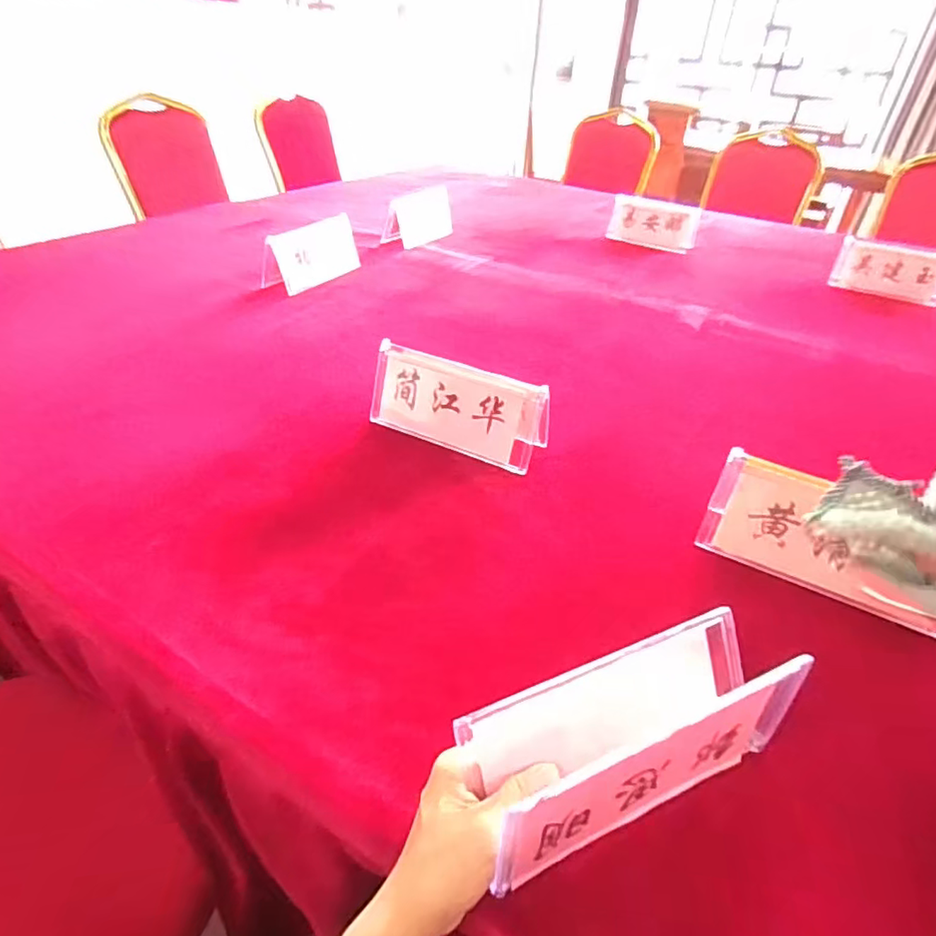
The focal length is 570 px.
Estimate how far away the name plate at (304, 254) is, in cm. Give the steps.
Edge pixels: (261, 277), (356, 248)
Actual size ≈ 19.8 cm
Size in pixels = √((356 - 261)² + (277 - 248)²) = 99 px
Depth = focal length × actual size / size in pixels = 570 × 19.8 / 99 = 114.0 cm
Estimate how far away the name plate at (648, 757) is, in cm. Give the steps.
Edge pixels: (500, 837), (814, 659)
Actual size ≈ 22.9 cm
Size in pixels = √((814 - 500)² + (837 - 659)²) = 361 px
Depth = focal length × actual size / size in pixels = 570 × 22.9 / 361 = 36.2 cm
